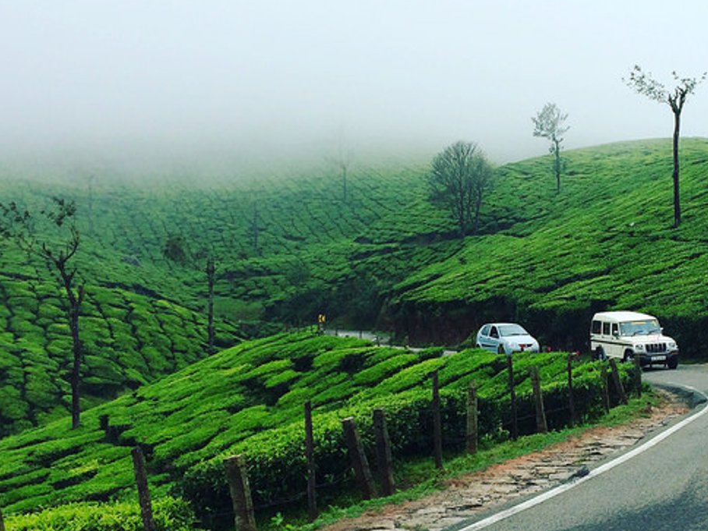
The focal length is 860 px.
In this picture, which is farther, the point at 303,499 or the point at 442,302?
the point at 442,302

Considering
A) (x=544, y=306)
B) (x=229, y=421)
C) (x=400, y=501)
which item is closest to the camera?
(x=400, y=501)

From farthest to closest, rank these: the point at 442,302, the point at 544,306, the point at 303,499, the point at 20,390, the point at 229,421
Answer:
the point at 20,390 > the point at 442,302 > the point at 544,306 > the point at 229,421 > the point at 303,499

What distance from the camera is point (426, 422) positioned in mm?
16233

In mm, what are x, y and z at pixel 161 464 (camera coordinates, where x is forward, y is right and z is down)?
(32564, -6816, 7279)

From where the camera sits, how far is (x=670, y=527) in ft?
25.7

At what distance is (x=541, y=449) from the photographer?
48.8 feet

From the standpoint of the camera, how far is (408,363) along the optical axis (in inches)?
1428

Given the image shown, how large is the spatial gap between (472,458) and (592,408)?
701 centimetres

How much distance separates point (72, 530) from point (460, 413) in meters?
8.27

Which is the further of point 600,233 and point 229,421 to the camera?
point 600,233

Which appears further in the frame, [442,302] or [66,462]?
[442,302]

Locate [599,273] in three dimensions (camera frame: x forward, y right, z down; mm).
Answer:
(59019, 17310, 593)

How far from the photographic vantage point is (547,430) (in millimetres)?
18486

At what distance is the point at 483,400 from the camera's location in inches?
713

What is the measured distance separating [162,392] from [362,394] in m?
31.1

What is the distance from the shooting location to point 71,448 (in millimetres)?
47637

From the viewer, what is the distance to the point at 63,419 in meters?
68.4

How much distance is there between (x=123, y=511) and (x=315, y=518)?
2582mm

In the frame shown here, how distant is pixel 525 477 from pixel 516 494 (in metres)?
1.41

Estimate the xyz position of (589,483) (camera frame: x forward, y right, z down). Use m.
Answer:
(10.73, 3.04, 2.83)

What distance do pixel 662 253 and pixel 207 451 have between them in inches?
1636

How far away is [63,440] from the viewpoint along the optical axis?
50.7m
